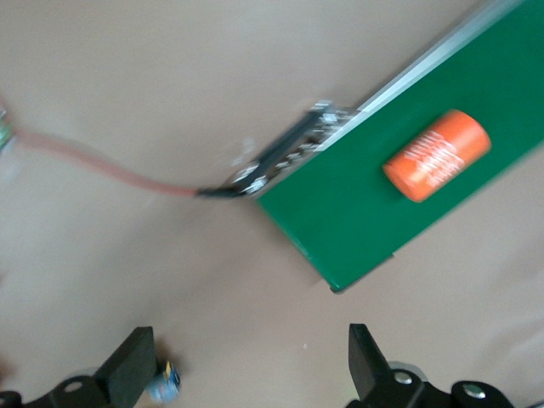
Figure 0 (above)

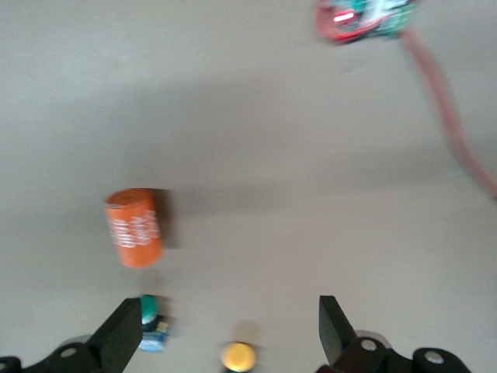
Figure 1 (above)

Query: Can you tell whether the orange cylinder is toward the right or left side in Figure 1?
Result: Left
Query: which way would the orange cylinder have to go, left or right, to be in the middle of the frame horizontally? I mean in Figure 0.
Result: Left
